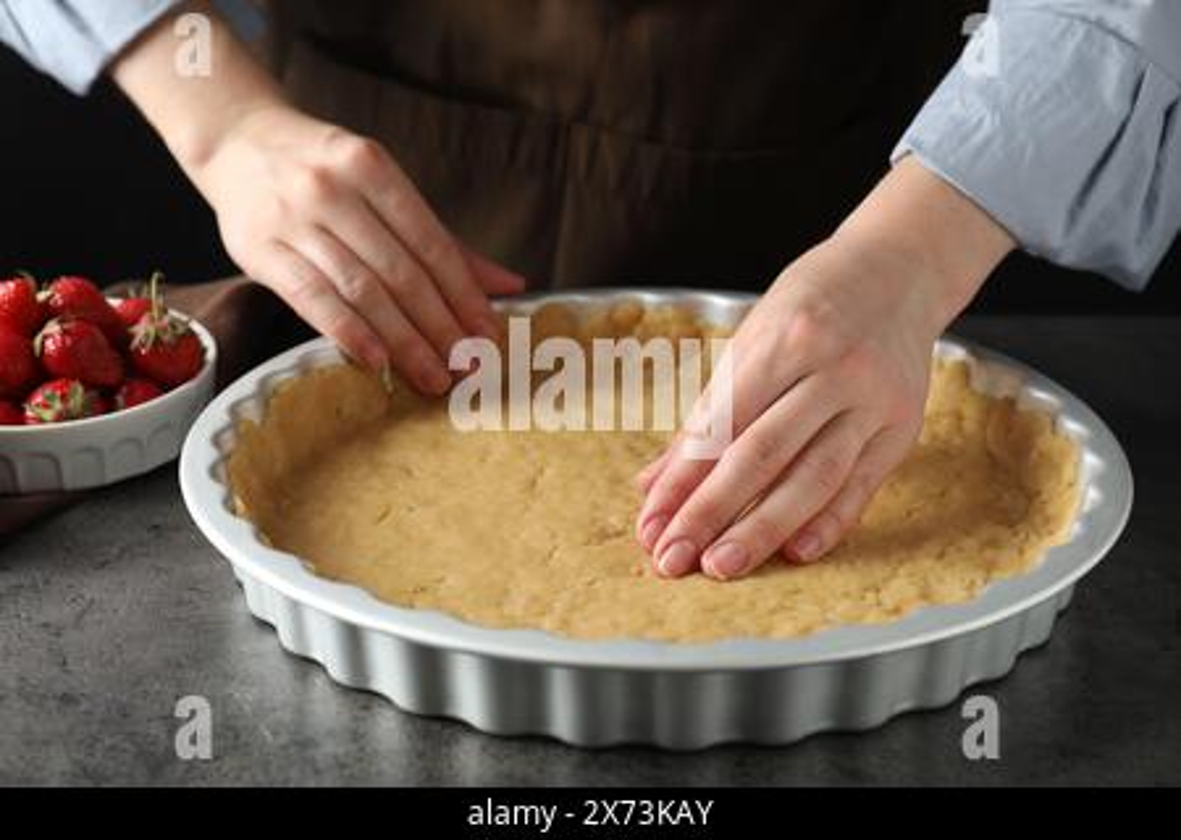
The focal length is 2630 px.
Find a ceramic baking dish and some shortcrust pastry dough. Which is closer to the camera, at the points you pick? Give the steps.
Ceramic baking dish: at (654, 668), depth ≈ 71.5 cm
Shortcrust pastry dough: at (583, 513), depth ≈ 84.6 cm
Compare the depths: 71.5 < 84.6
Answer: ceramic baking dish
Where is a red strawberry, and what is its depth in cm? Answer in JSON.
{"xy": [80, 355], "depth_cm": 88.5}
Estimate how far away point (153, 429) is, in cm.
89.7
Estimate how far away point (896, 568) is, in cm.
80.4
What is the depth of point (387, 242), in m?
0.878
